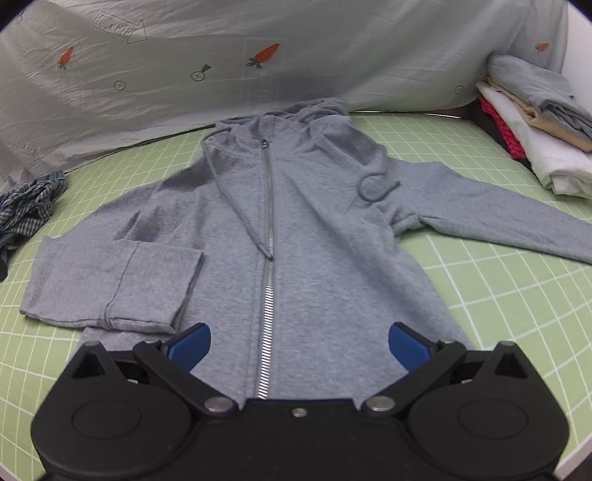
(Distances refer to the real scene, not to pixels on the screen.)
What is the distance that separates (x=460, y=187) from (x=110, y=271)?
1.491 ft

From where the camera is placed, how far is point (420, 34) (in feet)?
1.23

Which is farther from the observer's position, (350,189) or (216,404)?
(350,189)

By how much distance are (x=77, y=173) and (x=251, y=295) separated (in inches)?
24.54

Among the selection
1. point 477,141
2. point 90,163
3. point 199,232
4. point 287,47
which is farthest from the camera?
point 90,163

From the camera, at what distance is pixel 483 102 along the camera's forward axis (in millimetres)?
468

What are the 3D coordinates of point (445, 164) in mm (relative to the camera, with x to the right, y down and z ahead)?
(231, -148, 385)

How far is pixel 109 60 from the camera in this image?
1.169ft

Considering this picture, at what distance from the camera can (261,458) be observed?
0.128ft

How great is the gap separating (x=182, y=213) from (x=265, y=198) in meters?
0.10

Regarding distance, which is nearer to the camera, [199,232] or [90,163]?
[199,232]

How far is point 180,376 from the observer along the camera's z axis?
0.06 m

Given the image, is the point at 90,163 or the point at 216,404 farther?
the point at 90,163

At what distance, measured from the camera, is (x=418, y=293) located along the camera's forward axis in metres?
0.18

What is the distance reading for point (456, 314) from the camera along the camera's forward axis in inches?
8.13

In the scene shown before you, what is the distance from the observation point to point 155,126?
519mm

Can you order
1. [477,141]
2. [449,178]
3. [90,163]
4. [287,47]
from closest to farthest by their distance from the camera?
1. [449,178]
2. [287,47]
3. [477,141]
4. [90,163]

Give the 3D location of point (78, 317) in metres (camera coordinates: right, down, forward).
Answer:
(-0.240, 0.066, 0.218)

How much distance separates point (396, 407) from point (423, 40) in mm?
616

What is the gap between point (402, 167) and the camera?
368 mm

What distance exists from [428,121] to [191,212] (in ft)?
1.78

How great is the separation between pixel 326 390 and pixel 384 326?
0.06m

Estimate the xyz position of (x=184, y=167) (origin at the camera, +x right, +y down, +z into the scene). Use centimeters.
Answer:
(-19.7, -14.9, 41.5)
